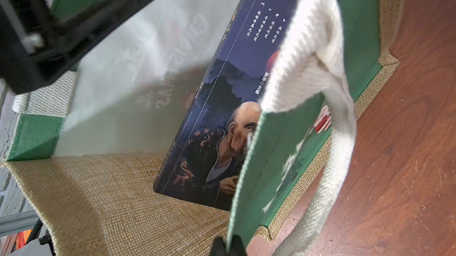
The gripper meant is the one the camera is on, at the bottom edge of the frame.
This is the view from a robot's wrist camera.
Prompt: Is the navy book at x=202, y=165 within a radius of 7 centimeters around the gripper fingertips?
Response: No.

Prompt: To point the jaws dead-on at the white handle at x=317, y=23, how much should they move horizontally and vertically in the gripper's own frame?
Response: Right 2.3 centimeters, up 8.1 centimeters.

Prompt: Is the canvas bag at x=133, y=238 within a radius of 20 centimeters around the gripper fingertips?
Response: Yes.

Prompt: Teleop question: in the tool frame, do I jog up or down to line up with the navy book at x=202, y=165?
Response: Down.

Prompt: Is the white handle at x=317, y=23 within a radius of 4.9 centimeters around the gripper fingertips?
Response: No.

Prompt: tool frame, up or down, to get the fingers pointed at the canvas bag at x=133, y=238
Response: Down.

